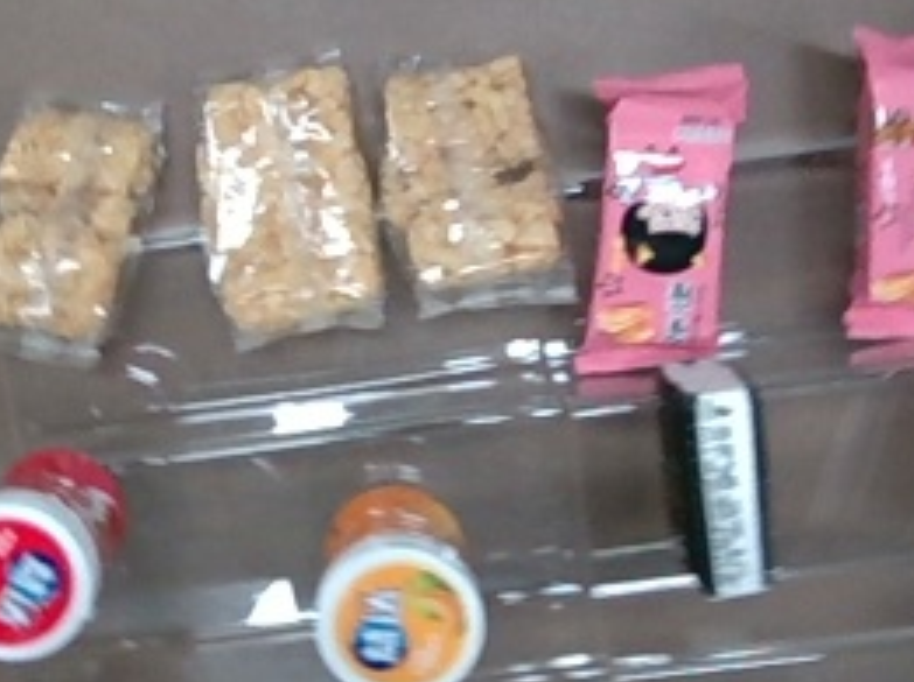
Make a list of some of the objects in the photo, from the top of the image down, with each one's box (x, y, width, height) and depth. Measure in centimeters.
- wrapped grain bar: [382, 56, 192, 259]; 54.4 cm
- wrapped grain bar: [196, 59, 189, 291]; 55.6 cm
- pink snack packet: [574, 63, 172, 311]; 52.0 cm
- black small box: [658, 360, 112, 238]; 45.4 cm

